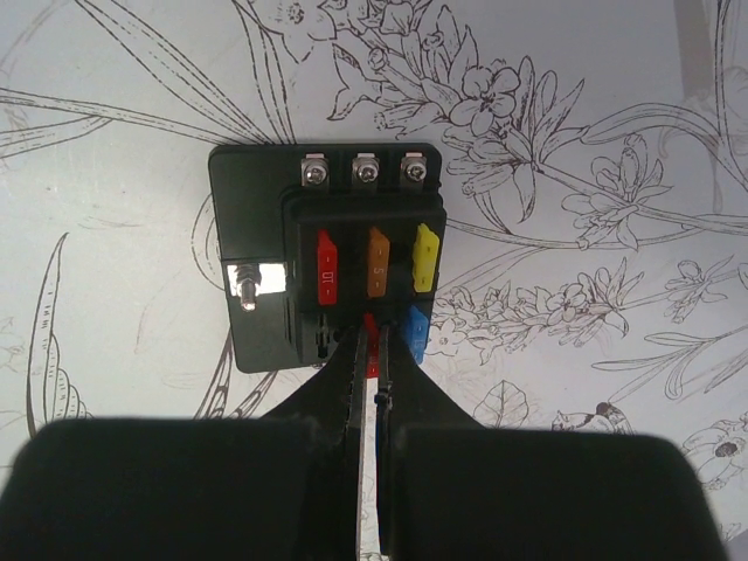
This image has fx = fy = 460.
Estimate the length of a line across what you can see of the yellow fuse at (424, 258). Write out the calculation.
Real size ≈ 2.1 cm
Opposite edges: (420, 292), (428, 228)
Size in pixels = √((428 − 420)² + (292 − 228)²) = 64 px
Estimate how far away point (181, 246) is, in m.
0.146
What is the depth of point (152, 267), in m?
0.147
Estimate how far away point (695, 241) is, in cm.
20.0
